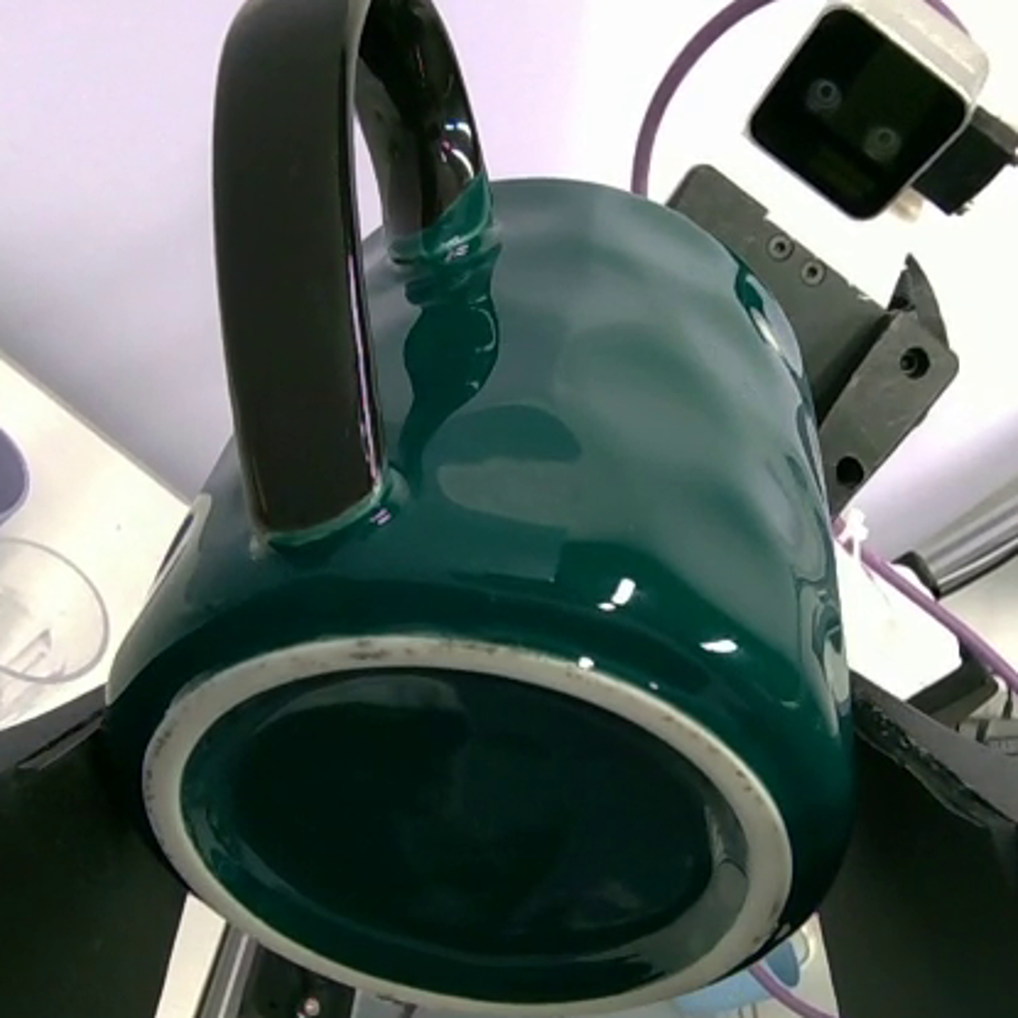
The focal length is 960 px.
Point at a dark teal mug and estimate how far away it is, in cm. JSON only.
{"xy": [479, 717], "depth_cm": 8.8}
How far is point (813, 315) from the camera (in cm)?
23.2
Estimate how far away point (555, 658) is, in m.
0.078
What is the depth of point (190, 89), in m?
0.615
